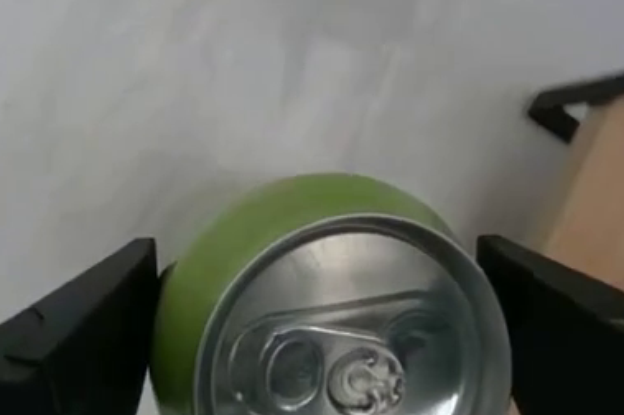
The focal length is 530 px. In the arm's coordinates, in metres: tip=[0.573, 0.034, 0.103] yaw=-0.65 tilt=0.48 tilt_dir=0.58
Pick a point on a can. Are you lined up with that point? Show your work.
Can: pixel (330, 366)
Spot straight below the gripper: (321, 275)
Error right in the image ≈ -0.003 m
Error up in the image ≈ -0.014 m
Image right, in the arm's axes = (cos(yaw), sin(yaw)) = (cos(-0.65), sin(-0.65)) = (0.796, -0.605)
Image up, in the arm's axes = (-sin(yaw), cos(yaw)) = (0.605, 0.796)
Move = error right × image right + error up × image up = -0.003 × (0.796, -0.605) + (-0.014) × (0.605, 0.796) = (-0.011, -0.009) m
New position = tip + move = (0.573, 0.034) + (-0.011, -0.009) = (0.562, 0.025) m
Length of the move = √((-0.011)² + (-0.009)²) = 0.014 m
Lined up (within 0.02 m)? 0.014 < 0.02, so yes
